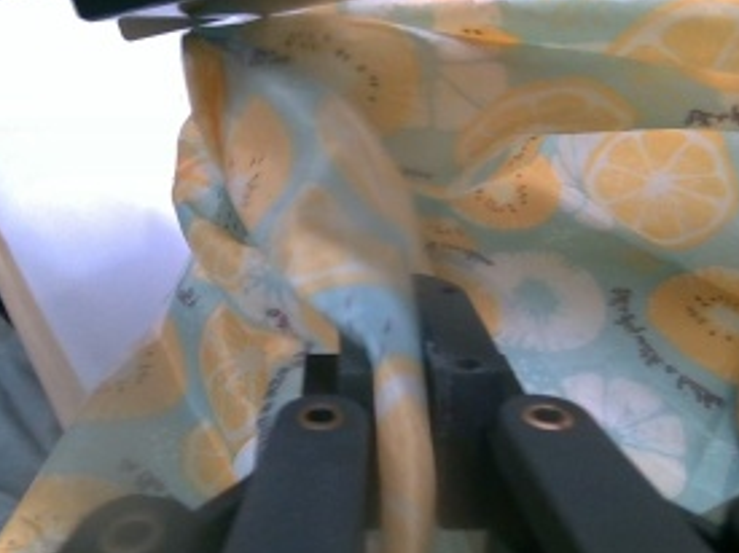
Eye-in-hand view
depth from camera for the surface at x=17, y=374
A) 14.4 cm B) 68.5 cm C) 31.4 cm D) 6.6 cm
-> C
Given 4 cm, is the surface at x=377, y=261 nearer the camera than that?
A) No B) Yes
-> A
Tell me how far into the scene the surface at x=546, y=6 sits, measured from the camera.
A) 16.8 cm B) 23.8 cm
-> A
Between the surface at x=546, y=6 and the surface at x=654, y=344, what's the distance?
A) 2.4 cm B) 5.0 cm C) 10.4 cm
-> C
